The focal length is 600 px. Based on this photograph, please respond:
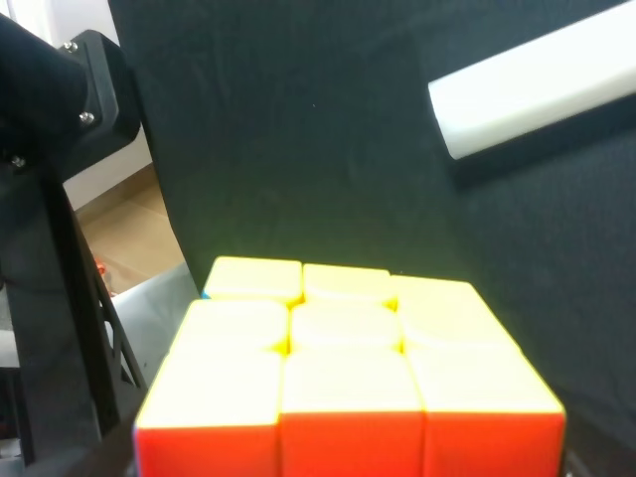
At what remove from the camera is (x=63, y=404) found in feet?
1.336

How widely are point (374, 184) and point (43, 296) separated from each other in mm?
246

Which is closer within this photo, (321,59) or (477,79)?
(477,79)

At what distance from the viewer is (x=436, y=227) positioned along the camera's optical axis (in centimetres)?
36.7

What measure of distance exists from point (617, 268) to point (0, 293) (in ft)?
1.410

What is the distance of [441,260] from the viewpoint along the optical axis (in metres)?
0.363

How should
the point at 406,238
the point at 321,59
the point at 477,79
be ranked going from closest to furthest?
the point at 477,79 < the point at 406,238 < the point at 321,59

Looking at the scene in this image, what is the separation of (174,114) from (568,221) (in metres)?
0.289

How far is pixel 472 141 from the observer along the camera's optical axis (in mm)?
338

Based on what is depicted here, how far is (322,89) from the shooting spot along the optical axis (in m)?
0.417

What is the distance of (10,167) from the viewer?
1.474ft

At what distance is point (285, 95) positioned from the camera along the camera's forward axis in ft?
1.402

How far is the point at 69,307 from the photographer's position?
42.3cm

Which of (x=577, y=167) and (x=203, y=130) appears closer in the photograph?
(x=577, y=167)

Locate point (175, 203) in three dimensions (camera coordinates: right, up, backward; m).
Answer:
(-0.105, 0.026, -0.442)

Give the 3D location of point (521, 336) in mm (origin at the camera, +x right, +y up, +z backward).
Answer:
(115, -56, -348)

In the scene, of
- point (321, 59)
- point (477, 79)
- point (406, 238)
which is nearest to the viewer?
point (477, 79)

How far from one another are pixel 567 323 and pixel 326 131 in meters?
0.192

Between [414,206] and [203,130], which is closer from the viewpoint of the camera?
[414,206]

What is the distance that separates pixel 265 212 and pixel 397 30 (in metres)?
0.150

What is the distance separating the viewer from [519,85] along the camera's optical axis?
1.053ft

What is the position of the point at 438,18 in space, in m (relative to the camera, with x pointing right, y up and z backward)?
(0.077, 0.143, -0.396)

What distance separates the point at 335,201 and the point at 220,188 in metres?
0.089
